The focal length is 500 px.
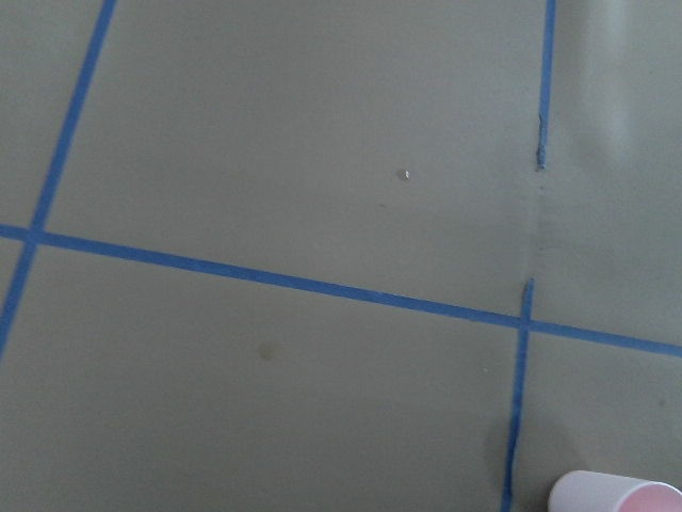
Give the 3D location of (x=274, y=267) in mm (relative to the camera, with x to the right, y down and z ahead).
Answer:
(-54, 7, 398)

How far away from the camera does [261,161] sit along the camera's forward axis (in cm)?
41.1

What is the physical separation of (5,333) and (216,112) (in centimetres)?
22.9

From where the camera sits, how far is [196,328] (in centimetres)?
37.8

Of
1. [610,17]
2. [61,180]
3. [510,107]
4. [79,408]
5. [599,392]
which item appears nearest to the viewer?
[79,408]

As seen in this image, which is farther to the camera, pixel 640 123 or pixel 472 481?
pixel 640 123

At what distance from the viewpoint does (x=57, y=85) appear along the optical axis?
38.9 cm

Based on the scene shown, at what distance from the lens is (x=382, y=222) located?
42.3 cm

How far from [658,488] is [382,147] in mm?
337

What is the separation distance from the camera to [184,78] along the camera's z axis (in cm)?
41.1

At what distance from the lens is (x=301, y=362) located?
38.9 centimetres

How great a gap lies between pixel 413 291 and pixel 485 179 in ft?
0.412

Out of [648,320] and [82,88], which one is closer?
[82,88]

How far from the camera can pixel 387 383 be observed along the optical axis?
15.71 inches

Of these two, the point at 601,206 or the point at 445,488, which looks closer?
the point at 445,488

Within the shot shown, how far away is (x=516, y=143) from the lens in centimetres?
46.3

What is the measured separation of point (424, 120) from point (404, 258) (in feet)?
0.427

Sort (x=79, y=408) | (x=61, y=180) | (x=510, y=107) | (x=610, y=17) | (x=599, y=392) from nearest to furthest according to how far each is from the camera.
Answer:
1. (x=79, y=408)
2. (x=61, y=180)
3. (x=599, y=392)
4. (x=510, y=107)
5. (x=610, y=17)

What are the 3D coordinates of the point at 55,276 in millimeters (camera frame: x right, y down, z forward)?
(-210, 13, 365)

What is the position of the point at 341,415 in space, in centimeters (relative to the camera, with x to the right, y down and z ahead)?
(0.0, 12.2, 38.7)

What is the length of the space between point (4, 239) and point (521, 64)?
1.547ft

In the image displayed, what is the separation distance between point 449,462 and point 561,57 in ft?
1.307

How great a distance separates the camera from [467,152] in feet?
1.481
